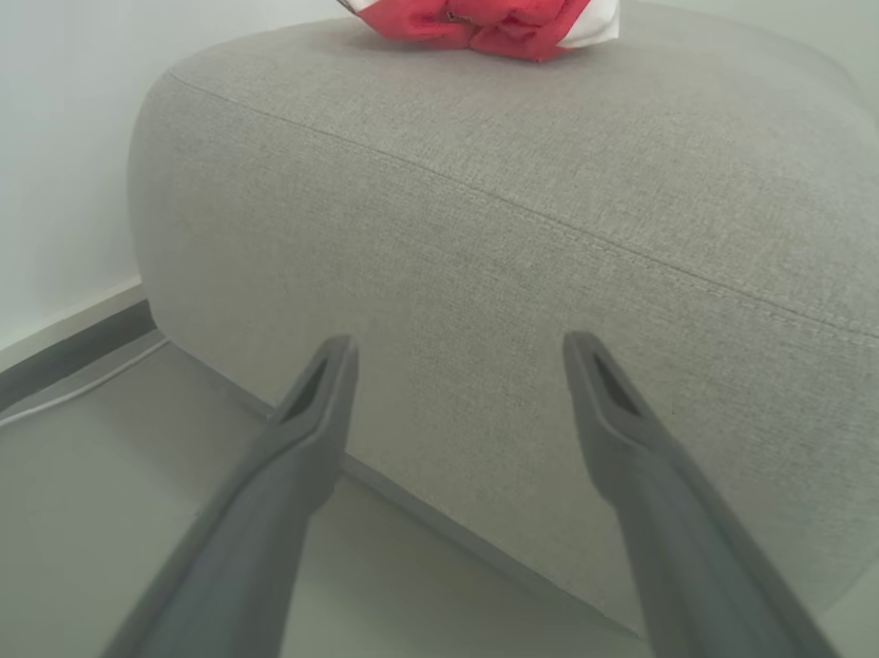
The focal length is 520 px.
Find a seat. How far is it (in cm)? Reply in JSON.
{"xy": [554, 226], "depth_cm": 25.2}
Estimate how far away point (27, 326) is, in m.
0.51
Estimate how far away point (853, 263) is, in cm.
23.5
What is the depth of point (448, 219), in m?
0.27
